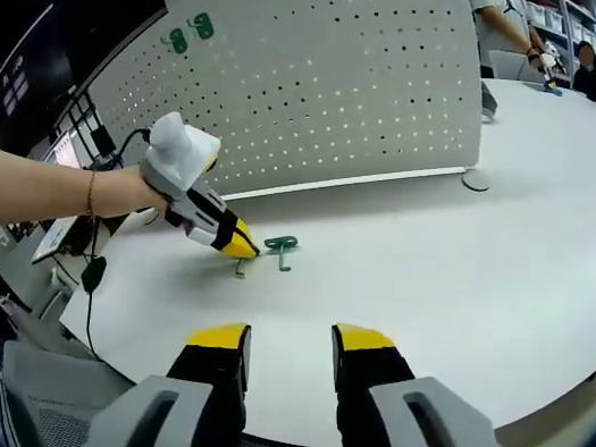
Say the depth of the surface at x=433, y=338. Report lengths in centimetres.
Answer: About 17.7 cm.
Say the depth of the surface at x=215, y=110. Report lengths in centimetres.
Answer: About 33.8 cm.
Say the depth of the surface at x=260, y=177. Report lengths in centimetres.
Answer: About 41.8 cm.
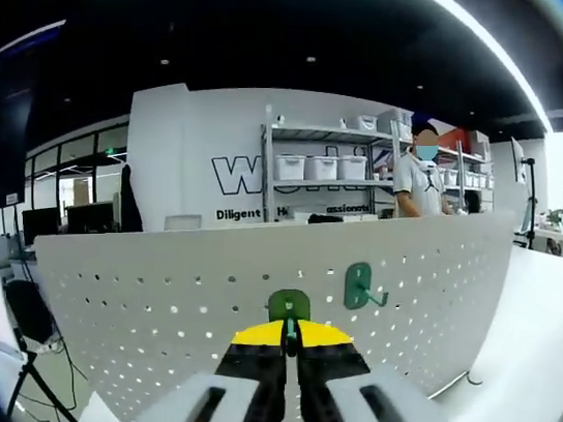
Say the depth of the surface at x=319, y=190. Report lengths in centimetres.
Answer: About 285.4 cm.
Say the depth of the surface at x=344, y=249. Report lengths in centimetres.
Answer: About 16.7 cm.
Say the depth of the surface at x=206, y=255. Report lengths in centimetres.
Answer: About 15.1 cm.
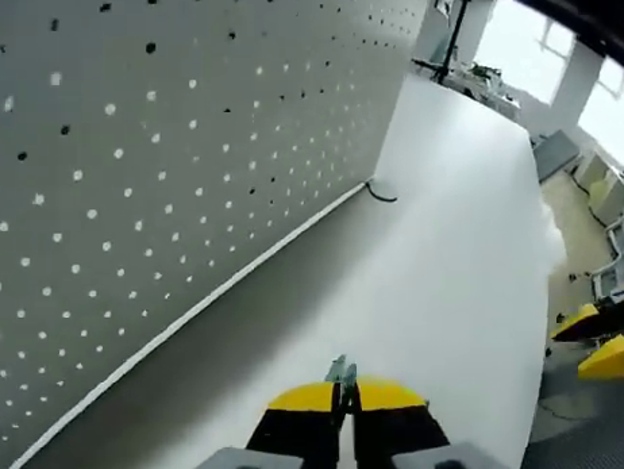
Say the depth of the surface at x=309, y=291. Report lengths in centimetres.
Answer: About 29.8 cm.
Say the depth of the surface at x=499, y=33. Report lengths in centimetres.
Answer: About 305.0 cm.
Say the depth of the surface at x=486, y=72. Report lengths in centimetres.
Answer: About 265.8 cm.
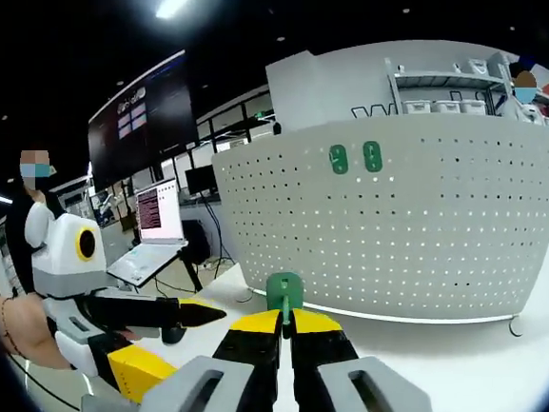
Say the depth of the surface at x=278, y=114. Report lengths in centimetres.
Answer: About 280.6 cm.
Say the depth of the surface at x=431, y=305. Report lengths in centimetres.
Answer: About 24.9 cm.
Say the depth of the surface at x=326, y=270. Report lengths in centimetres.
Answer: About 36.1 cm.
